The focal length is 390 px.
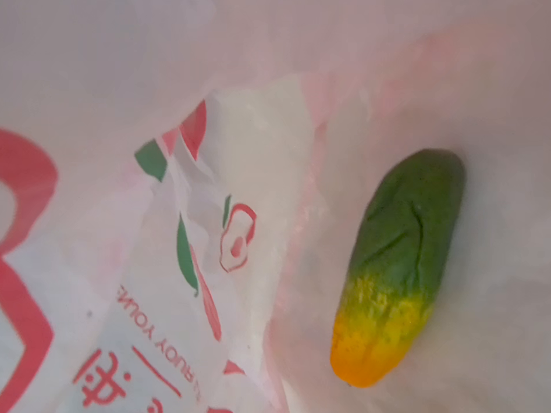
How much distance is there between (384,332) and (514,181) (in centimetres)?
9.4

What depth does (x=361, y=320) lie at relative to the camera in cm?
21.6

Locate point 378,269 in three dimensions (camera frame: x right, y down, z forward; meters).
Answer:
(0.056, 0.033, 0.209)

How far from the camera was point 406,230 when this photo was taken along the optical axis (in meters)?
0.203

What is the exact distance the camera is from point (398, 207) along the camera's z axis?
0.685 feet

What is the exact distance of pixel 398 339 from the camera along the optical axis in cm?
20.9

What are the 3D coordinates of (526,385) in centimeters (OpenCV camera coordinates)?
(11.2, 7.5, 16.6)

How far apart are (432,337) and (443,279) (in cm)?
3.1

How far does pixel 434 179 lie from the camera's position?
0.656 feet

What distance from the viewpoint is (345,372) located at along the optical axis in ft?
0.762

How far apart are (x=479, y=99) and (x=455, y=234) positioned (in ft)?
0.198

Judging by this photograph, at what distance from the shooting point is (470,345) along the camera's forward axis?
0.189m

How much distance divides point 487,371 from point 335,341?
0.086 m

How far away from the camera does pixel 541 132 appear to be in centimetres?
16.9

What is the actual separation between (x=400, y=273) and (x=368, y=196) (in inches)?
2.59

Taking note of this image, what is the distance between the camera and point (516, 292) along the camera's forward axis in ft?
0.566

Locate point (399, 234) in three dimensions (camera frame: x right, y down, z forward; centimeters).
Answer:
(6.5, 1.5, 20.5)
